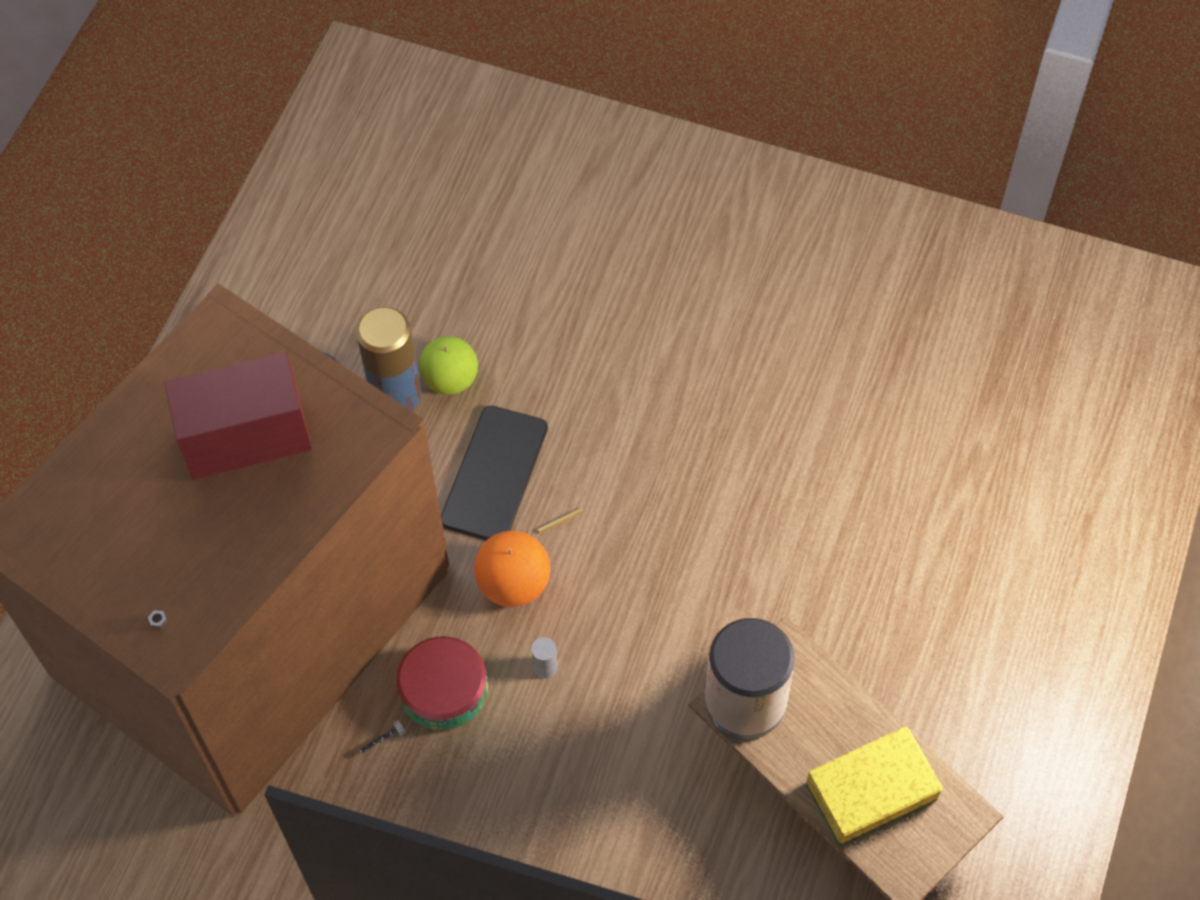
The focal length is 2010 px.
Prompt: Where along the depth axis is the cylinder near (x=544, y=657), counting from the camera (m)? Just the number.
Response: 1.9

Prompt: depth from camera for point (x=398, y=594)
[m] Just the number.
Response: 1.9

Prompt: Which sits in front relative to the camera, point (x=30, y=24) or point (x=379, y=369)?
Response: point (x=379, y=369)

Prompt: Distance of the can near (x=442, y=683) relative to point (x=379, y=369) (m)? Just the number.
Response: 0.3

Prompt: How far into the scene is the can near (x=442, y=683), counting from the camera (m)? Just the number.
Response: 1.9

